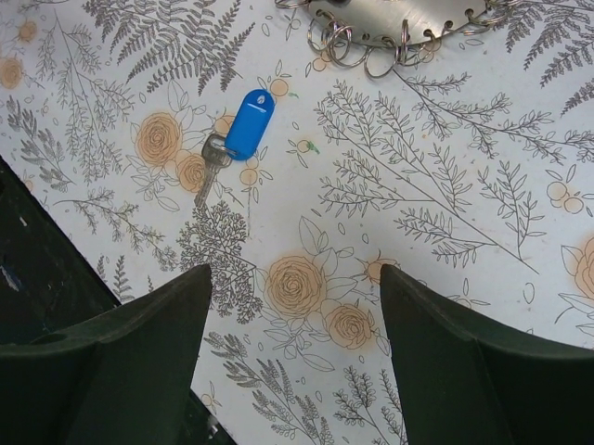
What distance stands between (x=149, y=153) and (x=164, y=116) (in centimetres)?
2.9

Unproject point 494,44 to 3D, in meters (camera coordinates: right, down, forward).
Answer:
(0.107, -0.098, 0.195)

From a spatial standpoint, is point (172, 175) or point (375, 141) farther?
point (172, 175)

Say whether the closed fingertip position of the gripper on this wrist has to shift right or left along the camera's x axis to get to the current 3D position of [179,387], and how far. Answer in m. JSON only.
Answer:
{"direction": "left", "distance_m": 0.035}

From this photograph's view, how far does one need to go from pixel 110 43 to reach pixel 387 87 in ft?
0.719

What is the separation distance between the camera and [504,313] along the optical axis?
0.631ft

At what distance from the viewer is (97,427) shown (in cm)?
6.8

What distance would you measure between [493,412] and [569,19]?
212 mm

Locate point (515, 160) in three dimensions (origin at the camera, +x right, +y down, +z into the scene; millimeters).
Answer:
(116, -35, 191)

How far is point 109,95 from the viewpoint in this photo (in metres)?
0.282

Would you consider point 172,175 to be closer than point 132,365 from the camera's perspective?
No

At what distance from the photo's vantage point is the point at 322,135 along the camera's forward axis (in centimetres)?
22.6

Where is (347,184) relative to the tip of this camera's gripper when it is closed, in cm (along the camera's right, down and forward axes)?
(3.2, -4.5, 7.1)

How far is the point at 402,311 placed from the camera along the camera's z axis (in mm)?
117

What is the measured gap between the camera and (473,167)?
0.198 meters

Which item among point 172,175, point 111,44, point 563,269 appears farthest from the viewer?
point 111,44

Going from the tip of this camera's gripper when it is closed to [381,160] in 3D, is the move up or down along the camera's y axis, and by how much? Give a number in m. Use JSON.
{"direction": "up", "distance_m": 0.058}

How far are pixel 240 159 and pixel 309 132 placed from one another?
49 mm

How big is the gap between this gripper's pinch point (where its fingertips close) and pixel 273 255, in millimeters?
87

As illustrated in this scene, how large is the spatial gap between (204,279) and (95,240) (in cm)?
19.1

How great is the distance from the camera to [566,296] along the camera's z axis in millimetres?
183

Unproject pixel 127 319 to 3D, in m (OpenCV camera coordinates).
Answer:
(-0.041, 0.022, 0.087)

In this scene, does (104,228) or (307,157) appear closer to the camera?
(307,157)

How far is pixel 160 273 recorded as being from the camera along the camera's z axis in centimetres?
26.4

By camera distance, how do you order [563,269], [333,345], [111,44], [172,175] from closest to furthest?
[563,269] → [333,345] → [172,175] → [111,44]

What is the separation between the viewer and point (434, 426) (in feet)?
0.294

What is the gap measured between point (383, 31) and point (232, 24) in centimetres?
10.5
